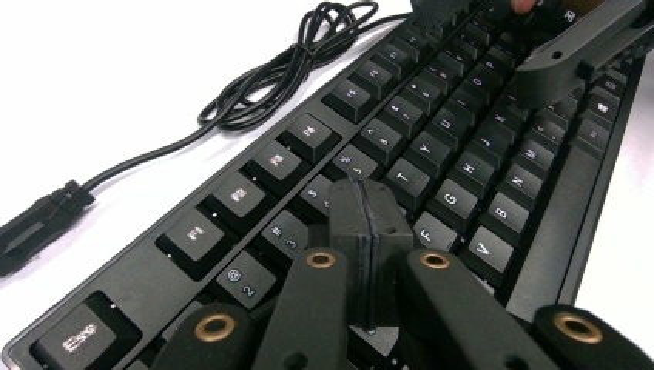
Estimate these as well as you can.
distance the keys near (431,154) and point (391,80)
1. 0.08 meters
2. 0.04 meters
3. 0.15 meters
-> 2
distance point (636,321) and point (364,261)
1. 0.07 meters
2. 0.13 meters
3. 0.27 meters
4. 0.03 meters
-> 2
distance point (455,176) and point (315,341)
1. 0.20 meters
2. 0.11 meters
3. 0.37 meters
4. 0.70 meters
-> 2
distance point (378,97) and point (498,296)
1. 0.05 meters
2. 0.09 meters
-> 2
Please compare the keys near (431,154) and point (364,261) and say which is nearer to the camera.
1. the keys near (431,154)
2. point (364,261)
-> 2
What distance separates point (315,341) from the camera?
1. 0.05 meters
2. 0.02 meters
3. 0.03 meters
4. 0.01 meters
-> 1
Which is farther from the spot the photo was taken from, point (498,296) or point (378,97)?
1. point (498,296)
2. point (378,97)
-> 2
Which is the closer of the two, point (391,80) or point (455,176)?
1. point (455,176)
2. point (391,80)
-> 1
